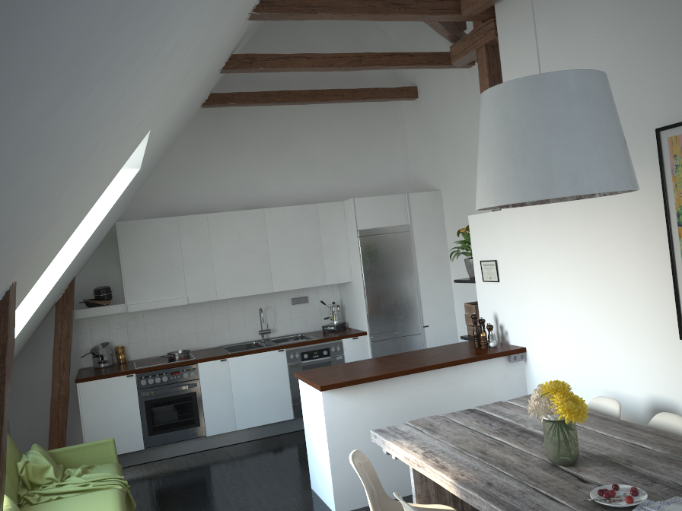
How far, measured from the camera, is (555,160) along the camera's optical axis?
264 cm

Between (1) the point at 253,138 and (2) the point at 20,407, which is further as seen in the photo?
(1) the point at 253,138

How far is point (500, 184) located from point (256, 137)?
5302mm

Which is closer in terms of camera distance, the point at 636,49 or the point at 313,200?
the point at 636,49

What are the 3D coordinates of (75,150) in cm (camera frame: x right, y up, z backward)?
(-72, 29, -186)

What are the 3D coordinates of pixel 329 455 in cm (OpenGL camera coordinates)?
(-8, -140, -473)

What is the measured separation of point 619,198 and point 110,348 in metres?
5.17

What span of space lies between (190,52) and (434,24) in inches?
115

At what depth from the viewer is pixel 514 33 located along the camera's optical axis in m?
4.87

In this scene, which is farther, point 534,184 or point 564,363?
point 564,363

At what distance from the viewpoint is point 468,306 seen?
20.1ft

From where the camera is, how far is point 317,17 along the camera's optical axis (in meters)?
4.77

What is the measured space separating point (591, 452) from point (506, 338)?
2.39m

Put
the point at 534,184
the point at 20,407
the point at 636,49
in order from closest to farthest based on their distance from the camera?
the point at 534,184 → the point at 636,49 → the point at 20,407

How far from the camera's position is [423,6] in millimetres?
4970

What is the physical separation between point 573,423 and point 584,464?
0.74 ft

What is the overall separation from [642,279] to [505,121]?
177cm

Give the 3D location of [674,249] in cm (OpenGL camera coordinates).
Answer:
(183, 4, -367)

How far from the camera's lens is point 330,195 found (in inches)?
314

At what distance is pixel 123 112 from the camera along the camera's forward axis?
2.23 m

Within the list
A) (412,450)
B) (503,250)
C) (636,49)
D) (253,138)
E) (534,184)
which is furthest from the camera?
(253,138)

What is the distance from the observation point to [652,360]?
395 centimetres

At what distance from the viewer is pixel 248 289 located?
7.17 m
